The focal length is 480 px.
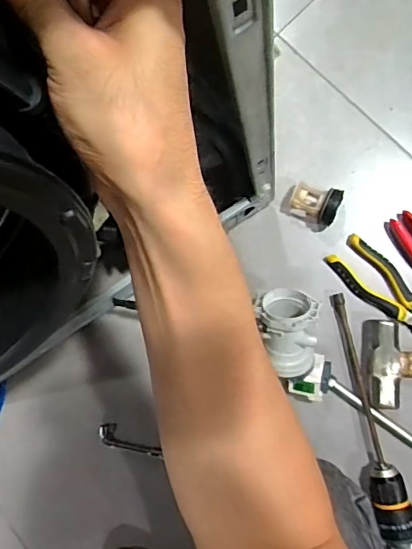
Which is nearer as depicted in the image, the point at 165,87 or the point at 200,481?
the point at 165,87

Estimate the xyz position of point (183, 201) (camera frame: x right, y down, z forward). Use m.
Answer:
(-0.009, -0.031, 0.197)

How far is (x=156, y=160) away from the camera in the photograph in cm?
18.5

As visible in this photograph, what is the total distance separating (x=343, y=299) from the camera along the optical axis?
2.223 ft

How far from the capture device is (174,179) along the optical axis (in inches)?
7.57

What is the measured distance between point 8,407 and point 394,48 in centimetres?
79.0

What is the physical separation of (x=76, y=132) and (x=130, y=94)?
2.6cm

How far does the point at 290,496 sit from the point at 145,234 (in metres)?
0.167

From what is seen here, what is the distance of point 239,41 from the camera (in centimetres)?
22.6

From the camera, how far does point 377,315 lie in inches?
26.05

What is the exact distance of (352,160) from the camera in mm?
690

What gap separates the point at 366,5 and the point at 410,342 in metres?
0.503

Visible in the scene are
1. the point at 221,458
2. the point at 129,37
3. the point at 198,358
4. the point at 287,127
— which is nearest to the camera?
the point at 129,37

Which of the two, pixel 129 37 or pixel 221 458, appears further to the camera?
pixel 221 458

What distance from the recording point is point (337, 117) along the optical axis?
68.6cm

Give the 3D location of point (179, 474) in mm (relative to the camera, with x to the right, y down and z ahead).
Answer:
(-16, 114, 289)

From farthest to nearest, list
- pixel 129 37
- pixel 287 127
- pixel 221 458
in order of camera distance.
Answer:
pixel 287 127 → pixel 221 458 → pixel 129 37

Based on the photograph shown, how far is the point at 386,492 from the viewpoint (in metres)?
0.634

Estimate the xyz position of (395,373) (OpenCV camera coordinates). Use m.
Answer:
(0.247, 0.126, 0.645)

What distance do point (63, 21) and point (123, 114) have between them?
43 mm

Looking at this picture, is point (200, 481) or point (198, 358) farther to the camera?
point (200, 481)

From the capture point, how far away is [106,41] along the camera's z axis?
0.568ft

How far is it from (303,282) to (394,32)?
397 millimetres
